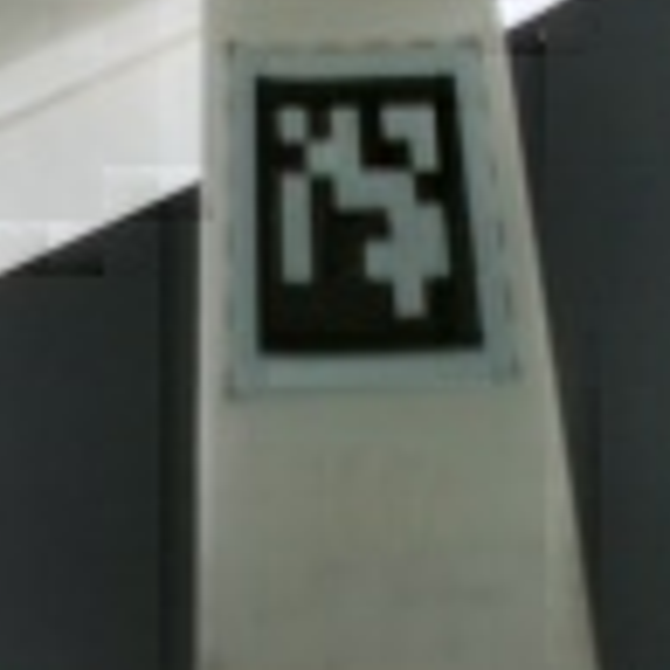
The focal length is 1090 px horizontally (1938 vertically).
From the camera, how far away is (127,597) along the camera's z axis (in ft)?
1.092

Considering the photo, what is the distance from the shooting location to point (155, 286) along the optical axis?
291mm

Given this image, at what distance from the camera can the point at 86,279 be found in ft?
0.942

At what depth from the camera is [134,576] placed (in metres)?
0.329

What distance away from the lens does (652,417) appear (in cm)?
32.7

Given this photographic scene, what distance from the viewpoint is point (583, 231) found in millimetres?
299

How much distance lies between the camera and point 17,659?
1.108 ft

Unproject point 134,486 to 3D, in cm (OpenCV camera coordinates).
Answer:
(-5.8, 2.5, 31.6)

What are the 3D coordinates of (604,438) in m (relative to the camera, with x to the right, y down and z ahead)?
(0.081, 0.018, 0.329)

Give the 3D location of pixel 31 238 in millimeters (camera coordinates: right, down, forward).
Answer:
(-69, -12, 247)

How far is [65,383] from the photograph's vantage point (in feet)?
0.982

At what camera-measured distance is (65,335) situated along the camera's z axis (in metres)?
0.294

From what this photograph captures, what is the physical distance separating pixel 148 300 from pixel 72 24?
0.229 feet
